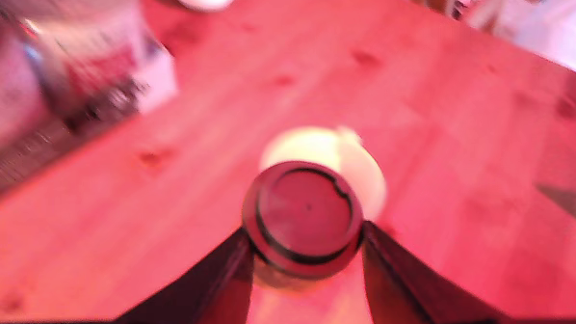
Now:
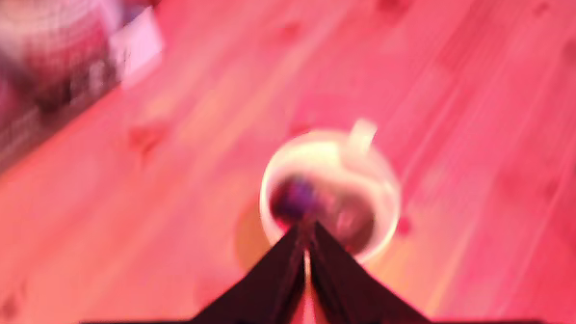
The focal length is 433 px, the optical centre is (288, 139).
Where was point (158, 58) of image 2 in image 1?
[171, 96]
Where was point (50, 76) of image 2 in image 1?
[82, 95]
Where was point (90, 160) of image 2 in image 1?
[104, 174]
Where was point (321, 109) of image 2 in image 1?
hidden
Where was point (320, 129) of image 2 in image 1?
hidden
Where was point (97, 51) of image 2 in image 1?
[122, 79]
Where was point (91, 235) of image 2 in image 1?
[100, 236]
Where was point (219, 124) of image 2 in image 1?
[220, 149]
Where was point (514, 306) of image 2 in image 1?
[493, 303]
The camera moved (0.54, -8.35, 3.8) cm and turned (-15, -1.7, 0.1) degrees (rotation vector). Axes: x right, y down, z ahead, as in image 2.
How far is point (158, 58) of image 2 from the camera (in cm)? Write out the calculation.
In image 1: (171, 96)
Lens distortion: small
Corrected for the turn = (171, 96) rotated by (15, 1.7, -0.1) degrees = (178, -23)
Parallax in y = -23 - 58 = -81 px
Pixels from centre = -23 - 139 = -162 px
Depth = (focal length × move down - pixels from centre × move ahead) / parallax = (433 × (-8.35) - (-162) × 3.8) / (-81) = (-3615.55 - (-615.6)) / (-81) = -2999.95 / (-81) = 37.0 cm
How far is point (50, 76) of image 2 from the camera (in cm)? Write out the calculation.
In image 1: (82, 95)
Lens distortion: small
Corrected for the turn = (82, 95) rotated by (15, 1.7, -0.1) degrees = (85, -24)
Parallax in y = -24 - 76 = -100 px
Pixels from centre = -24 - 139 = -163 px
Depth = (focal length × move down - pixels from centre × move ahead) / parallax = (433 × (-8.35) - (-163) × 3.8) / (-100) = (-3615.55 - (-619.4)) / (-100) = -2996.15 / (-100) = 30.0 cm
